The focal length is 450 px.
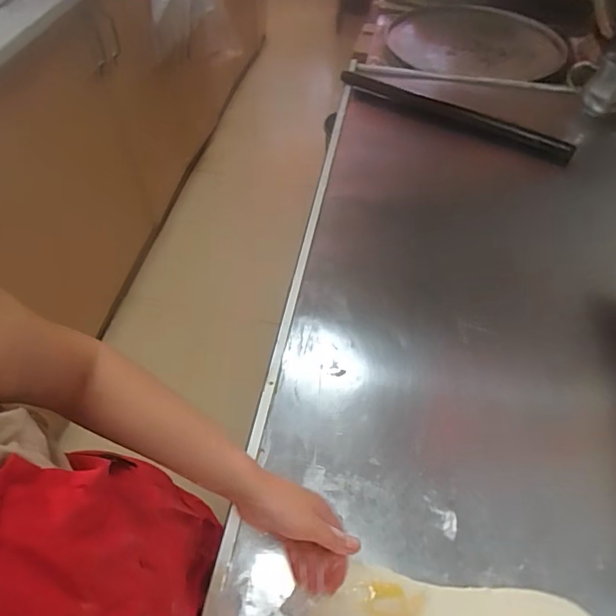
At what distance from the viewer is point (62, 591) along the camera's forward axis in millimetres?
249

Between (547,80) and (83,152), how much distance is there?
5.923 ft

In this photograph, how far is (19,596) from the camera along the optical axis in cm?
22.5

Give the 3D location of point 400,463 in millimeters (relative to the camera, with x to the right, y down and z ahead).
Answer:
(124, 211, 638)

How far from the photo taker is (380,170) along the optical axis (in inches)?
43.97

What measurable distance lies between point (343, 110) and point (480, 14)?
32.98 inches

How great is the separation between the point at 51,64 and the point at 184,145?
2.264ft

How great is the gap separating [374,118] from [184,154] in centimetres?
106.9

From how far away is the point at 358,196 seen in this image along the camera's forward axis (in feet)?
3.319

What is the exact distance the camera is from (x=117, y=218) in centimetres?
208.7

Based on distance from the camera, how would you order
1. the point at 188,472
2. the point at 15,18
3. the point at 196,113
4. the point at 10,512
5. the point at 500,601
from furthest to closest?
the point at 196,113 > the point at 15,18 > the point at 500,601 > the point at 188,472 > the point at 10,512

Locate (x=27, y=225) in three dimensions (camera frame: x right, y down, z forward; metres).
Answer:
(-1.351, -0.402, 2.040)

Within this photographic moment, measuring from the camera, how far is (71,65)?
4.064 feet

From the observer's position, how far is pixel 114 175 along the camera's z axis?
2.000m

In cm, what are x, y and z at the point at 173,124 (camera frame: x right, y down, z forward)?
(-57.3, -77.9, 182.6)

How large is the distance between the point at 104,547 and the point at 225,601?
30.2 centimetres

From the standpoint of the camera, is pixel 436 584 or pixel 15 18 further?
pixel 15 18

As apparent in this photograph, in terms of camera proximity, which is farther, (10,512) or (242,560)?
(242,560)

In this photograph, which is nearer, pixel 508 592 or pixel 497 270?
pixel 508 592

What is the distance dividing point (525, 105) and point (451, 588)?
118.5 centimetres

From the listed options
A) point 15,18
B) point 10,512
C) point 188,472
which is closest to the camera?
point 10,512

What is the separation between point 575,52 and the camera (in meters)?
1.431

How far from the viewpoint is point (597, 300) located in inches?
43.95
